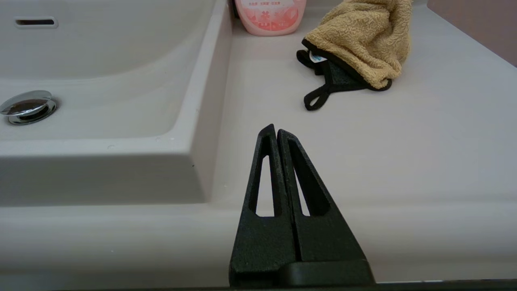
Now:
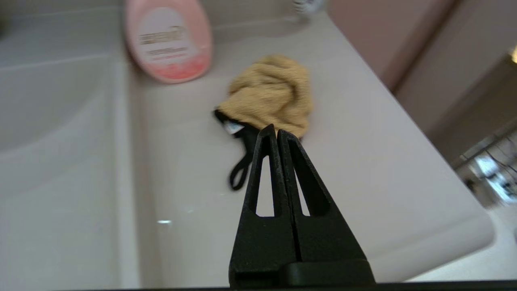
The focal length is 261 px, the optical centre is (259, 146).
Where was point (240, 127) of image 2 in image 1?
[323, 59]
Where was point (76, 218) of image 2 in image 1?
[150, 116]
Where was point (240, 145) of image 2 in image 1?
[320, 79]
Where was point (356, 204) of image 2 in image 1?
[463, 148]
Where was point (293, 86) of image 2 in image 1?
[391, 12]
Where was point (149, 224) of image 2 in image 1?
[216, 111]
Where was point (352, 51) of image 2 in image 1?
[458, 29]
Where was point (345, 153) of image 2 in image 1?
[447, 102]
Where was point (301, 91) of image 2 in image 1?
[400, 16]
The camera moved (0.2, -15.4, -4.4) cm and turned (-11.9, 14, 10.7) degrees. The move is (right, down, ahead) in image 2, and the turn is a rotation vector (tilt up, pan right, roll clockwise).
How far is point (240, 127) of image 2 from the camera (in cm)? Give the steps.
Same point in image 1: (323, 59)
Lens distortion: small
Without the rotation = (323, 59) rotated by (11.9, -14, -10.7) degrees = (237, -9)
Parallax in y = -9 − 127 = -136 px
Pixels from centre = -9 − 146 = -155 px
Depth = (focal length × move down − pixels from centre × move ahead) ÷ parallax = (261 × (-15.4) − (-155) × (-4.4)) ÷ (-136) = (-4019.4 − 682) ÷ (-136) = -4701.4 ÷ (-136) = 34.6 cm
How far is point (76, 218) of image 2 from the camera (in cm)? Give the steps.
Same point in image 1: (150, 116)
Lens distortion: small
Without the rotation = (150, 116) rotated by (11.9, -14, -10.7) degrees = (47, 82)
Parallax in y = 82 − 218 = -136 px
Pixels from centre = 82 − 146 = -64 px
Depth = (focal length × move down − pixels from centre × move ahead) ÷ parallax = (261 × (-15.4) − (-64) × (-4.4)) ÷ (-136) = (-4019.4 − 281.6) ÷ (-136) = -4301 ÷ (-136) = 31.6 cm
